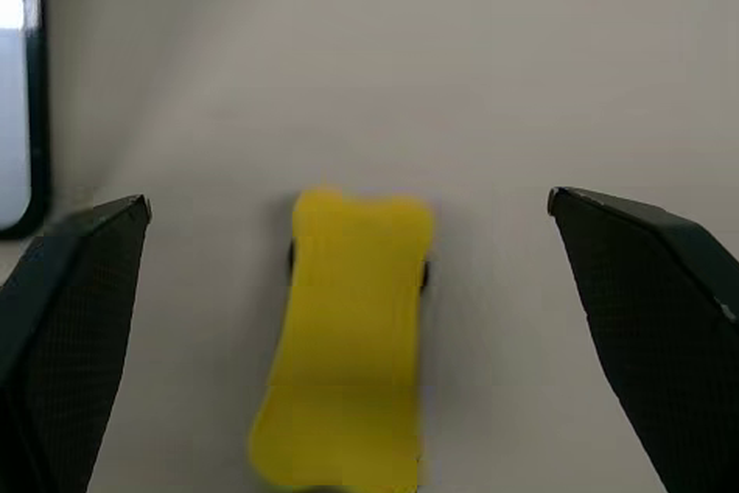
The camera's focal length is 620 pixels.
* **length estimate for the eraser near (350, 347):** 72 millimeters
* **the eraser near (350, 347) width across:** 35 millimeters
